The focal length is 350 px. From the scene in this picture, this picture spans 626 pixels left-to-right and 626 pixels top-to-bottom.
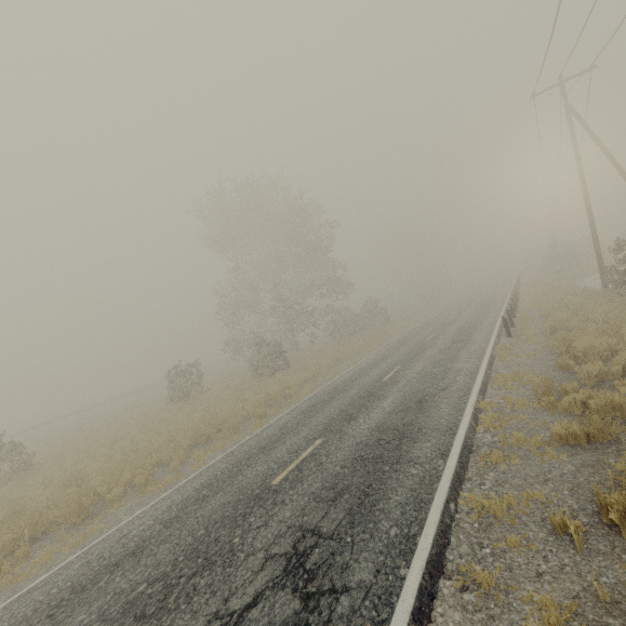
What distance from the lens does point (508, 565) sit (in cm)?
425

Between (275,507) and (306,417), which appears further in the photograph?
(306,417)

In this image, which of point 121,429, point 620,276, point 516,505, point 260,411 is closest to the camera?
point 516,505

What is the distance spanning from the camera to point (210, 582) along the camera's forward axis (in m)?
5.04

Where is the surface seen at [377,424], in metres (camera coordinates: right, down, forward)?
(1.77, 3.04, 9.44)

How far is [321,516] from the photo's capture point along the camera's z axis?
595cm

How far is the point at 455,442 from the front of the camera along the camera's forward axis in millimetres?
7395

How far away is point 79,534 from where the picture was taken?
8603mm

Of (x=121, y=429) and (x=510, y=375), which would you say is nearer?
(x=510, y=375)

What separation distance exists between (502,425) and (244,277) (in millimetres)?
31417

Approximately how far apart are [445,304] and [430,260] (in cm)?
2764

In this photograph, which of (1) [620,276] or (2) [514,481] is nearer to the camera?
(2) [514,481]

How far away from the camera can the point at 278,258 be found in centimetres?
3370

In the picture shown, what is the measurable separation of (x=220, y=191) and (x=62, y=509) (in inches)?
1089

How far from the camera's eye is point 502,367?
12.1 meters

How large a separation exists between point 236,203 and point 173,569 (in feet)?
111

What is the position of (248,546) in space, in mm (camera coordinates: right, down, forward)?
(-1080, 3879, 5643)

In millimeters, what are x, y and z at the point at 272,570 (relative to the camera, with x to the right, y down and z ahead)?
(-584, 3742, 4943)

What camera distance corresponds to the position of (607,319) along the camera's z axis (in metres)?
13.9

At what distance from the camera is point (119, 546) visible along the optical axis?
22.8ft

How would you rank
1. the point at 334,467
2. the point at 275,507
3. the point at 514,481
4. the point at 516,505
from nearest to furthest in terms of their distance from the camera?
the point at 516,505
the point at 514,481
the point at 275,507
the point at 334,467

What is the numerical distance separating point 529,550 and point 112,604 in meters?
6.03

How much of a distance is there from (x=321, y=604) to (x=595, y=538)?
3.47 meters
